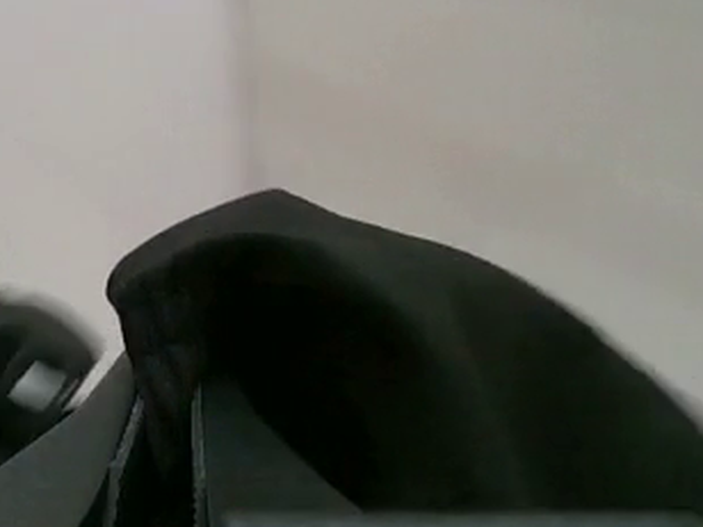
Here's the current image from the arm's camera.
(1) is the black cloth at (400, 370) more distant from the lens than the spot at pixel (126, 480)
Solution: Yes.
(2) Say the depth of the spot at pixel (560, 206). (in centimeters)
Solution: 70.4 cm.
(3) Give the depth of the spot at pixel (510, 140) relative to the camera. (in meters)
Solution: 0.711 m.
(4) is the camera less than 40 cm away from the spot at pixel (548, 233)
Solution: No.
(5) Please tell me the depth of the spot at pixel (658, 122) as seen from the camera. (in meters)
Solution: 0.607 m.
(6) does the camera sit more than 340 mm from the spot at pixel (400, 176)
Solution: Yes.
